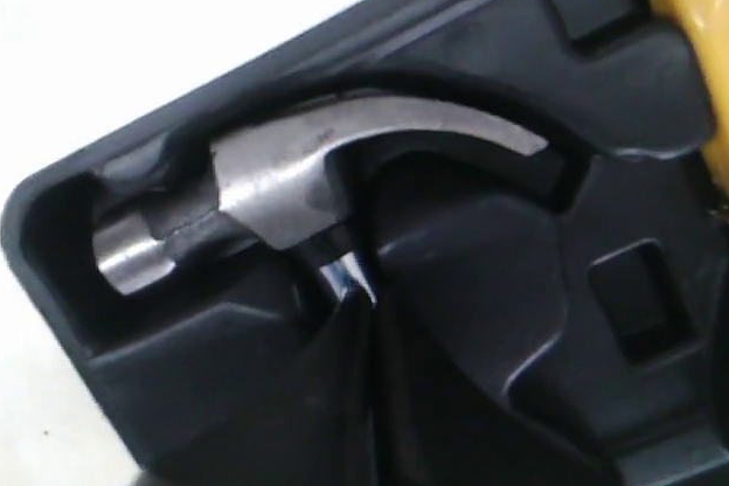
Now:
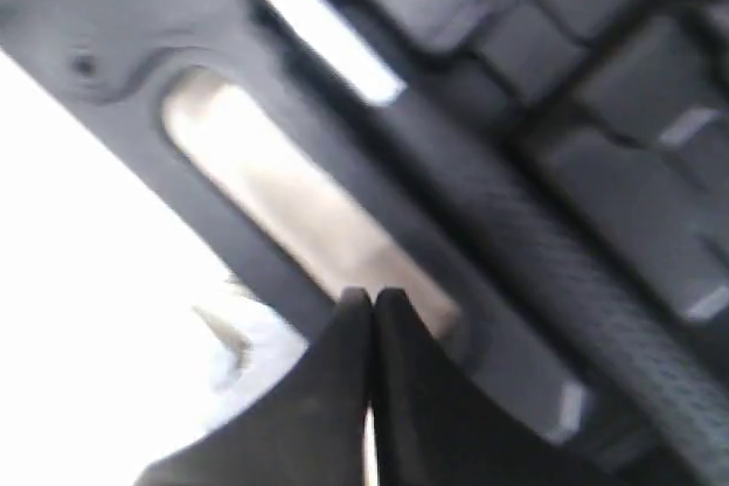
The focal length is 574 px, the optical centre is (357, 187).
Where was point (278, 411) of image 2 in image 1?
on the gripper
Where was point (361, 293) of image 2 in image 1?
on the gripper
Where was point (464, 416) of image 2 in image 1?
on the gripper
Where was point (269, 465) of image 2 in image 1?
on the gripper
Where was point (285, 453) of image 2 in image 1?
on the gripper
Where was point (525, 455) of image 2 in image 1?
on the gripper
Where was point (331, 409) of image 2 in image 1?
on the gripper
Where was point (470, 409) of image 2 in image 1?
on the gripper
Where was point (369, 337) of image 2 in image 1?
on the gripper
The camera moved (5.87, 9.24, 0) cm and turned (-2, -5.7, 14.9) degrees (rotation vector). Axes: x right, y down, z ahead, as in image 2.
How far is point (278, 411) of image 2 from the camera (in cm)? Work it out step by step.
In image 1: it moves with the camera, so can't triangulate
Depth ~ 7.0 cm
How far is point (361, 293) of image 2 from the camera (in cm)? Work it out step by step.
In image 1: it moves with the camera, so can't triangulate
Depth ~ 11.2 cm
